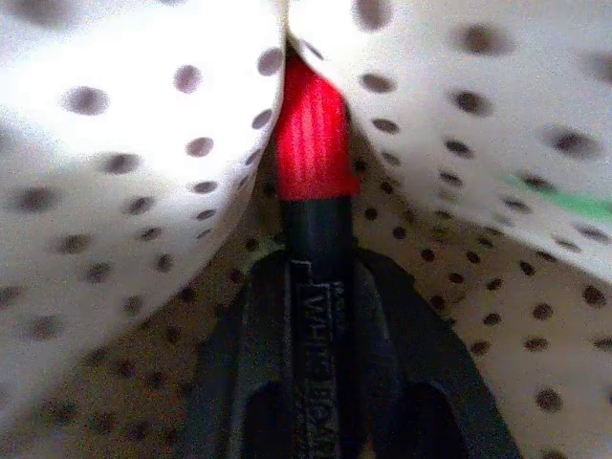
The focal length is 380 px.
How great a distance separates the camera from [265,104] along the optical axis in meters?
0.074

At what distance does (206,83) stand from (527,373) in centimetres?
8.7

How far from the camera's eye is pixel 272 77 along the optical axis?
69mm

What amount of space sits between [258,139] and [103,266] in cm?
3.9

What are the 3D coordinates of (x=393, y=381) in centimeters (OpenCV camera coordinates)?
(1.5, 2.5, 6.2)

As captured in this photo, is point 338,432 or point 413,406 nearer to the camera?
point 413,406

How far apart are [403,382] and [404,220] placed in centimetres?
5.3

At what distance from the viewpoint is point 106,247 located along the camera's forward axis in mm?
65

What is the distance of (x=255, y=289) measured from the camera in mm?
75

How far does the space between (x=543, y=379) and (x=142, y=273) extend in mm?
87

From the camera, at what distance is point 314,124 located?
0.076 m

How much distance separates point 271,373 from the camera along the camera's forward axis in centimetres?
6.1

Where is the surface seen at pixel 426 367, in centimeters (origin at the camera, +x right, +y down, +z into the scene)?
(2.1, 2.3, 6.2)

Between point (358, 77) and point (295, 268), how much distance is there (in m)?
0.042

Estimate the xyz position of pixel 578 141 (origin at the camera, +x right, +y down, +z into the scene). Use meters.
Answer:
(0.040, -0.013, 0.054)

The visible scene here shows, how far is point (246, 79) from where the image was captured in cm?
6.4

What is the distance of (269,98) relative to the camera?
74 mm

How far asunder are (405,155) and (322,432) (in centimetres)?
6.6

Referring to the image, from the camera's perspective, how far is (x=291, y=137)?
77 millimetres
